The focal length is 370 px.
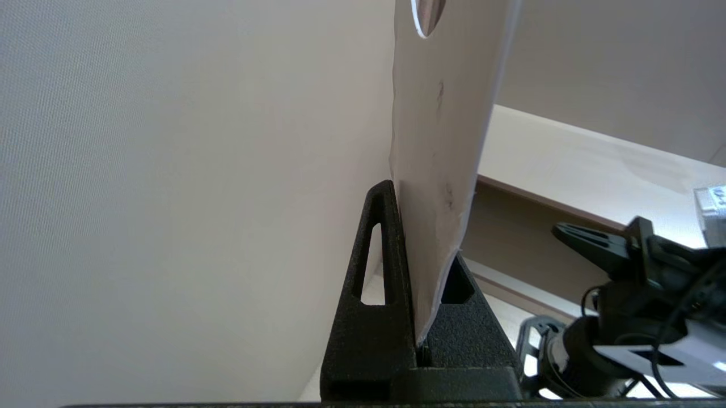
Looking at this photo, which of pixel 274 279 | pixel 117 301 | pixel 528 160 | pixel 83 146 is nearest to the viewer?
pixel 83 146

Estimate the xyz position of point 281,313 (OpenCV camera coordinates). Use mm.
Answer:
(-146, 183, 638)

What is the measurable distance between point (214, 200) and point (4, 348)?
19.6 centimetres

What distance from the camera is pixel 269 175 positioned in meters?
0.466

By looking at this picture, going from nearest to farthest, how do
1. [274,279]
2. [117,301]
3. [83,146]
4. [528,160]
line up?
[83,146] → [117,301] → [274,279] → [528,160]

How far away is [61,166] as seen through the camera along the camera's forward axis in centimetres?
24.0

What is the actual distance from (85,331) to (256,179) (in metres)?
0.222

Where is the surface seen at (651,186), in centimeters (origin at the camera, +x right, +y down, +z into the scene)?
(81.0, -6.2, 102.8)

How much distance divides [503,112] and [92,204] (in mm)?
1314

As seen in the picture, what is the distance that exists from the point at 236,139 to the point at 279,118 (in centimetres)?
7.6

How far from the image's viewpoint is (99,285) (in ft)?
0.973

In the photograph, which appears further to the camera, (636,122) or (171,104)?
(636,122)

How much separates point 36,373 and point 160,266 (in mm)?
115

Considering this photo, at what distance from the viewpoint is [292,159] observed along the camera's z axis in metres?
0.505

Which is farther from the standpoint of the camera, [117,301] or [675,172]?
[675,172]

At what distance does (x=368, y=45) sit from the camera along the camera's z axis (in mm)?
609

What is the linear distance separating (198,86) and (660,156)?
137.1 cm

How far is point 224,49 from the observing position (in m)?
0.335

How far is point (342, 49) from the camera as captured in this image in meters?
0.532

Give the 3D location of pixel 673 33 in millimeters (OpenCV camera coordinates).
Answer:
(845, -479, 998)

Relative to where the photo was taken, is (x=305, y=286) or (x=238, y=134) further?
(x=305, y=286)

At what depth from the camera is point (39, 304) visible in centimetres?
25.7

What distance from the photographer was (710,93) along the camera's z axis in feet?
3.401
